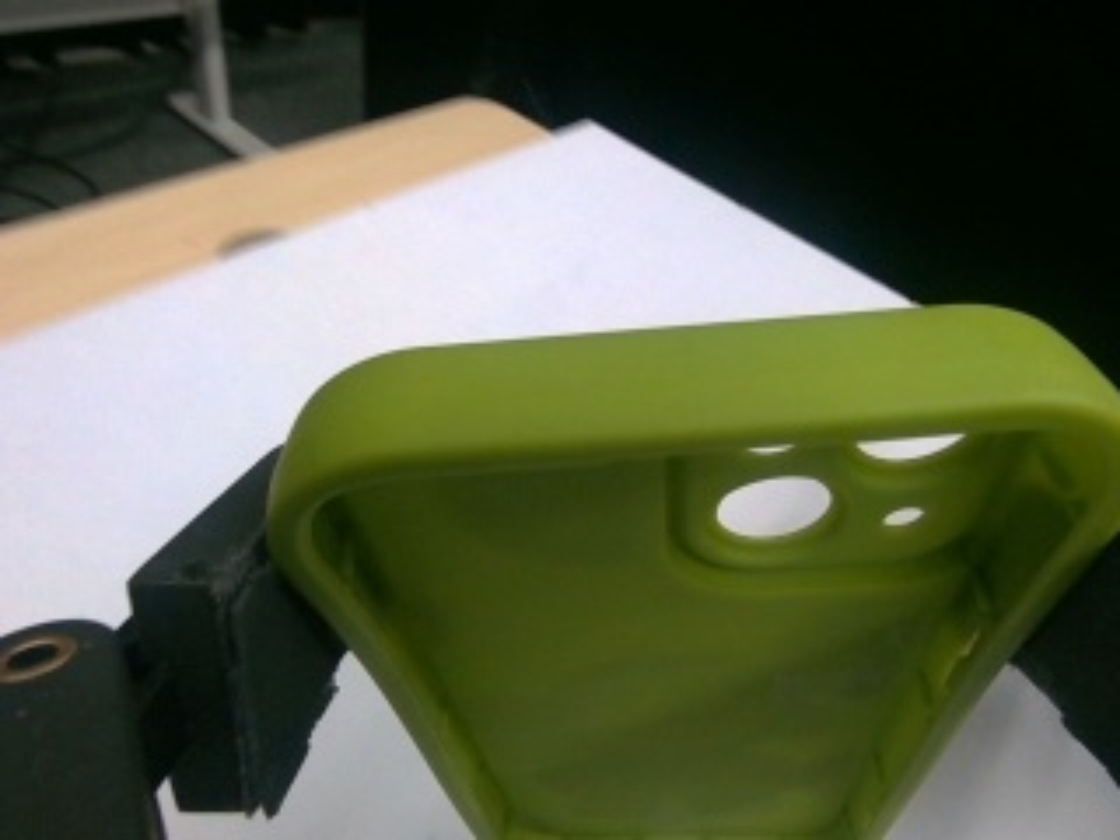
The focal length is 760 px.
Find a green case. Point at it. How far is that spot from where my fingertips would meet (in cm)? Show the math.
Where the fingertips would meet: at (670, 463), depth ≈ 11.2 cm
Green case: at (659, 673), depth ≈ 9.7 cm
Ahead = object depth - fingertip depth = 9.7 - 11.2 = -1.5 cm
Right of the fingertips ≈ -0.3 cm
Down from the fingertips ≈ 2.6 cm
Distance = √(ahead² + right² + down²) = √((-1.5)² + (-0.3)² + 2.6²) = 3.0 cm
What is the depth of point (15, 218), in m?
1.318
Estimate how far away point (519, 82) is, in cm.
152.1
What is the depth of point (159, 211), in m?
0.391
